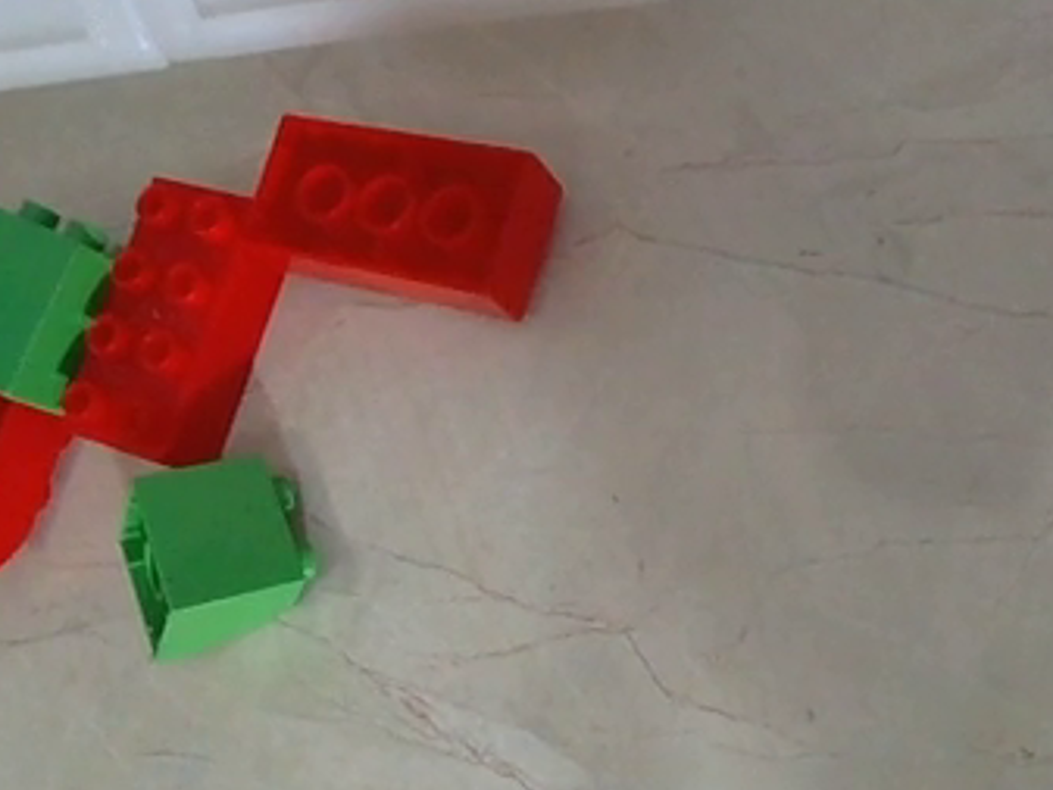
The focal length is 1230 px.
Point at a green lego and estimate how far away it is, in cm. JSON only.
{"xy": [217, 554], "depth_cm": 25.5}
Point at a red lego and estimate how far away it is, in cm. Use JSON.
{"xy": [392, 210], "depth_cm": 26.4}
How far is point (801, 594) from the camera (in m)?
0.238
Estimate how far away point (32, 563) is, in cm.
30.0
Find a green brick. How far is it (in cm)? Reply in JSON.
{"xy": [10, 326], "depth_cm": 27.7}
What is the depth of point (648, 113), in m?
0.270
